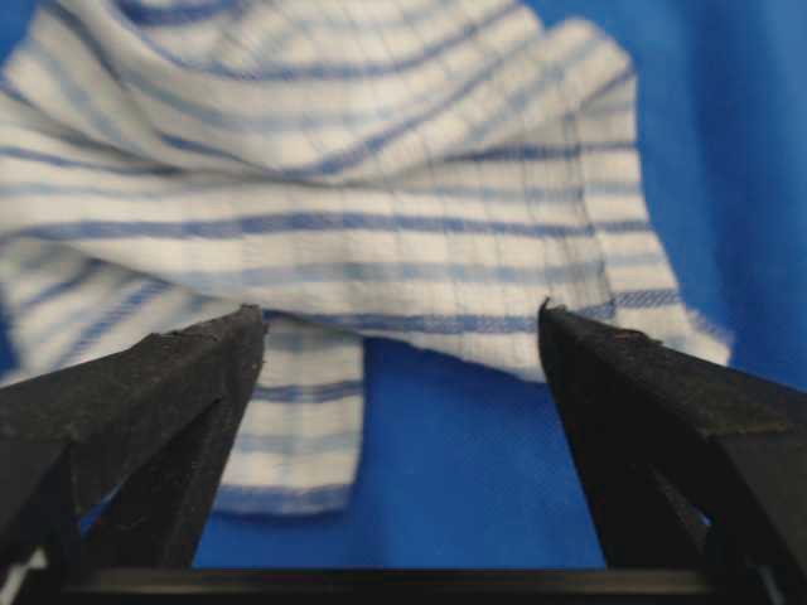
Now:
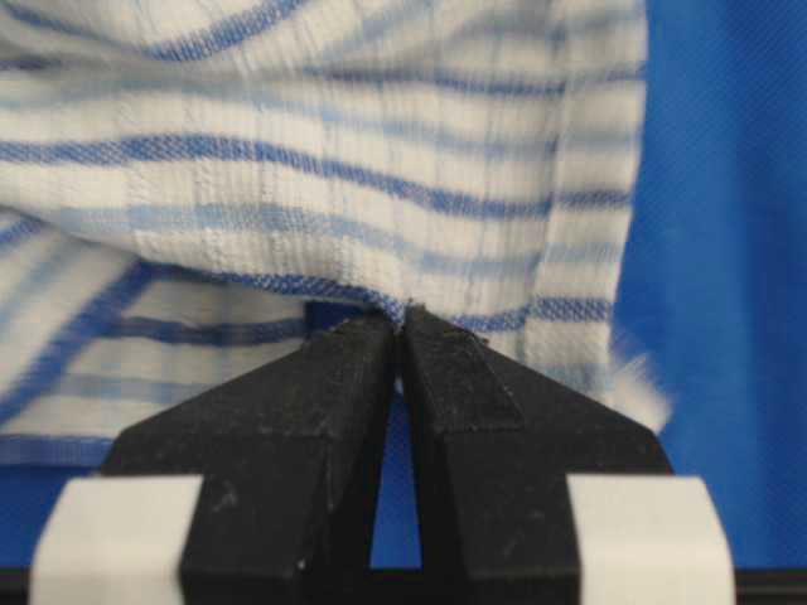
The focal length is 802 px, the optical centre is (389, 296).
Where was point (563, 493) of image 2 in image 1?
on the gripper
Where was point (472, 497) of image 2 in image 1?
on the gripper
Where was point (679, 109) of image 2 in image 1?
[658, 211]
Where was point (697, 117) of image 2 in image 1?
[674, 218]
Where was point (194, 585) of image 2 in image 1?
on the gripper
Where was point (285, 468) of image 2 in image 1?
on the gripper
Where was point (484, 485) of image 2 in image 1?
on the gripper
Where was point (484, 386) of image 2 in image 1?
on the gripper
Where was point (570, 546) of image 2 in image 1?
on the gripper
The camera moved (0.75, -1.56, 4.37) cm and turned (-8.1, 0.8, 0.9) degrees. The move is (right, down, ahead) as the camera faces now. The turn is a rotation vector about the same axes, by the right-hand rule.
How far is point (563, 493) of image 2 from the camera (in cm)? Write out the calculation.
Match in image 1: it moves with the camera, so can't triangulate
Estimated depth ≈ 7.7 cm
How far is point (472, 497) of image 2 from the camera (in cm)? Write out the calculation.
Match in image 1: it moves with the camera, so can't triangulate
Estimated depth ≈ 8.1 cm
